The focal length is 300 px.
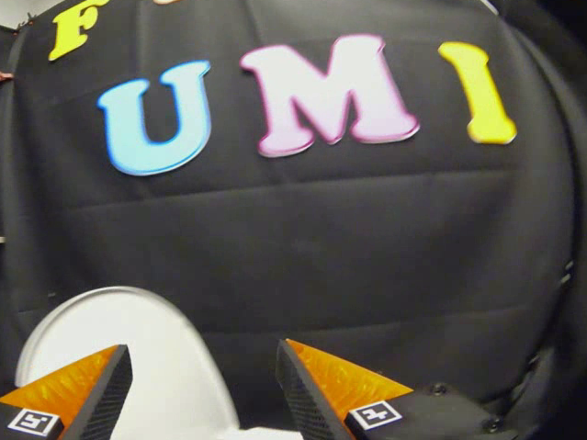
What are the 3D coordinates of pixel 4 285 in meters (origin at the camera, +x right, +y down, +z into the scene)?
(-0.937, 0.259, 0.634)

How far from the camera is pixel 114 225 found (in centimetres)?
73.8

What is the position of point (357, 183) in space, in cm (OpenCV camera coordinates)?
(14.8, -9.2, 66.5)

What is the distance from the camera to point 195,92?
0.696 metres

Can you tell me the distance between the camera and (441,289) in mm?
649

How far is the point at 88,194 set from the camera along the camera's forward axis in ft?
2.428

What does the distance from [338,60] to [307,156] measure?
303mm

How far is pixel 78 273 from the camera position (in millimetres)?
761

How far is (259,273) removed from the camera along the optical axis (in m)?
0.704

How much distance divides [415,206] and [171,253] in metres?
0.616

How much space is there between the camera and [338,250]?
67.9cm

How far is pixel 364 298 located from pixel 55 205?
95.4 centimetres

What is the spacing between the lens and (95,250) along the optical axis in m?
0.749

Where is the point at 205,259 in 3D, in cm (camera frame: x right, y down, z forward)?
(-21.5, 11.3, 71.7)

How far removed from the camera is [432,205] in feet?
2.119

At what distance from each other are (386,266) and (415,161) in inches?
10.94

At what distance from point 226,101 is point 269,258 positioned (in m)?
0.455

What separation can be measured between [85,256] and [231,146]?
0.590 m
